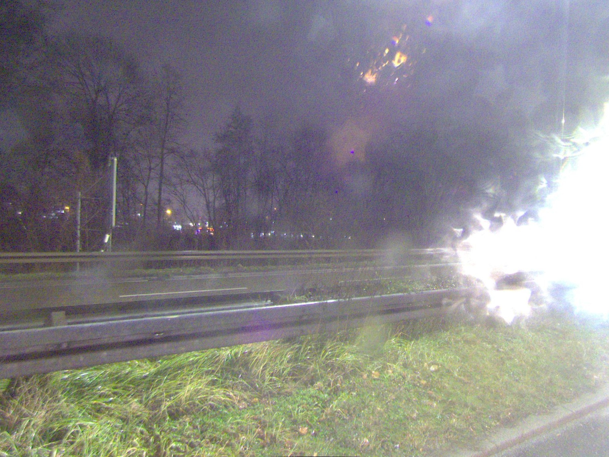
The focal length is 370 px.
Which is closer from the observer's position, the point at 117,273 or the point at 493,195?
the point at 117,273

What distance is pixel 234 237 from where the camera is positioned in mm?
17921

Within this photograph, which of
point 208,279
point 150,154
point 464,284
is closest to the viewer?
point 464,284

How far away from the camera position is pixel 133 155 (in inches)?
1443

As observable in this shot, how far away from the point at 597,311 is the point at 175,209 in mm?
15933

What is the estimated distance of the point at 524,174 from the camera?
119 ft

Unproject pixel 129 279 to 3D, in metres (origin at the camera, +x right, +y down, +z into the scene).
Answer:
(-5.31, 1.50, 11.64)

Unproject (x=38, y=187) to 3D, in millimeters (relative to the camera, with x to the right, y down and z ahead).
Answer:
(-9678, -1425, 14036)

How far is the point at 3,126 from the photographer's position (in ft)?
53.5

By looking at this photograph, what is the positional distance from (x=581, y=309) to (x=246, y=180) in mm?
36354

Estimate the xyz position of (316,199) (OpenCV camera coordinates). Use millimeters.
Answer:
(712, -1598, 21545)

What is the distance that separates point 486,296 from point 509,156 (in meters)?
37.3

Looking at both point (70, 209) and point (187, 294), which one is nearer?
point (187, 294)

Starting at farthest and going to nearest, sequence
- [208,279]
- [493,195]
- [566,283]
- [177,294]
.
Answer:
[493,195] > [208,279] > [177,294] > [566,283]

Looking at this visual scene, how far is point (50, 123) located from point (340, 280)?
2374 cm

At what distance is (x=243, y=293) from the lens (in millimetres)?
8358

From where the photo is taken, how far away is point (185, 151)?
1660 inches

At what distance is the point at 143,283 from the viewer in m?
10.2

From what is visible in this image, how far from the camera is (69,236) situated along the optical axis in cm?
1271

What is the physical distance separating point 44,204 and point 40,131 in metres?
8.39

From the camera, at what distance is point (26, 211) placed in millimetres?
14300

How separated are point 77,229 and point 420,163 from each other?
18.7 metres

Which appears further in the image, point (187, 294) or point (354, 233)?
point (354, 233)
